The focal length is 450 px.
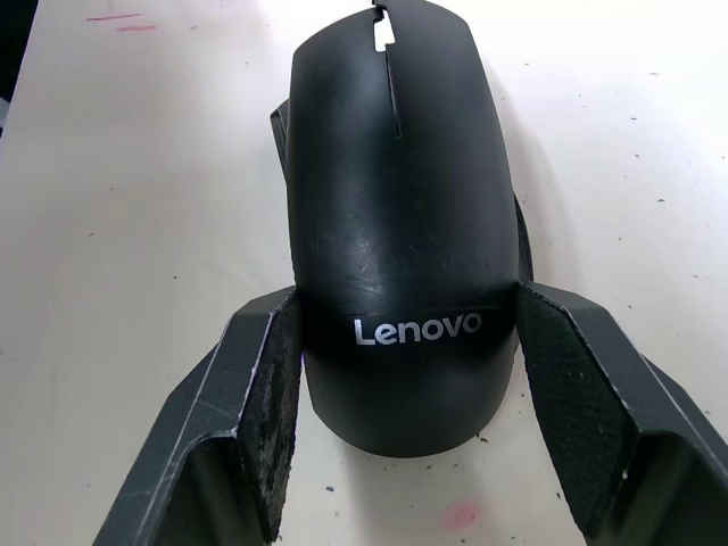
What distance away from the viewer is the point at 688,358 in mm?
109

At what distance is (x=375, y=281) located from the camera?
0.089 metres

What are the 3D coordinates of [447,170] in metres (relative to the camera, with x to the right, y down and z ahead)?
(0.019, -0.022, 0.096)

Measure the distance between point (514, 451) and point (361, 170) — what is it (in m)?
0.074

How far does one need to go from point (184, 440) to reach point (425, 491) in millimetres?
64

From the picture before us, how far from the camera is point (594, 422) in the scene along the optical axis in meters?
0.062

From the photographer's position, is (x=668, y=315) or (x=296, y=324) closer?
(x=296, y=324)

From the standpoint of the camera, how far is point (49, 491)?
0.323 ft

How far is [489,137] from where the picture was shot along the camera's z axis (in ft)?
0.353

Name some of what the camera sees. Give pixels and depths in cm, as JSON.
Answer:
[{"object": "mouse cover", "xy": [397, 217], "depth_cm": 9.2}]

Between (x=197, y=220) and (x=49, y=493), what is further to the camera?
(x=197, y=220)

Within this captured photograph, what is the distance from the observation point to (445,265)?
3.51 inches

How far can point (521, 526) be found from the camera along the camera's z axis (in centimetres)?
9.3

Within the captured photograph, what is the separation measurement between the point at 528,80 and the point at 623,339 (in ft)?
0.421

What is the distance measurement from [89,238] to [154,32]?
0.341 ft

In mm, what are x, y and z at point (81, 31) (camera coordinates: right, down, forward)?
(-119, -102, 186)

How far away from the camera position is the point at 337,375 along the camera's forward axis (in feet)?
0.300

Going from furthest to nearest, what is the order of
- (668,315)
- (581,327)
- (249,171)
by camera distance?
(249,171) → (668,315) → (581,327)
